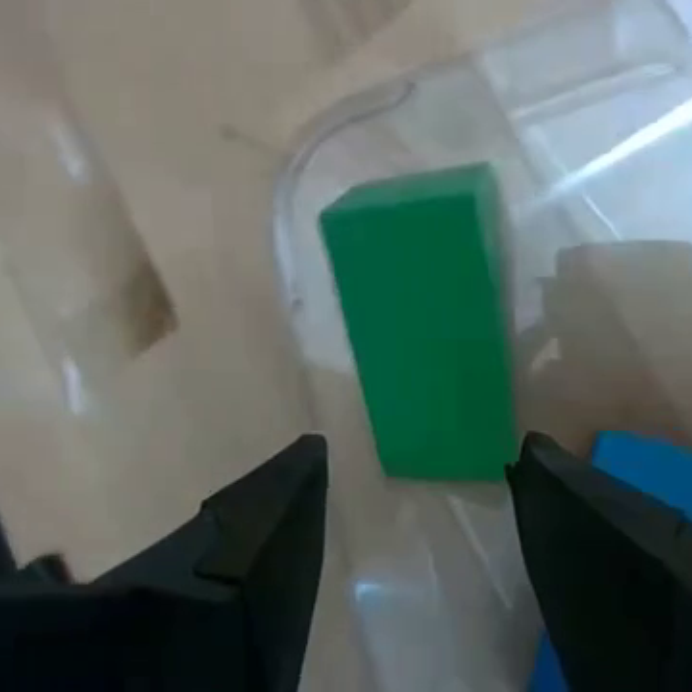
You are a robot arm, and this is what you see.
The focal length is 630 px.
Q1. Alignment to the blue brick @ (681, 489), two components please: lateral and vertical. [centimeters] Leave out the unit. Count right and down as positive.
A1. (+4.5, +0.7)

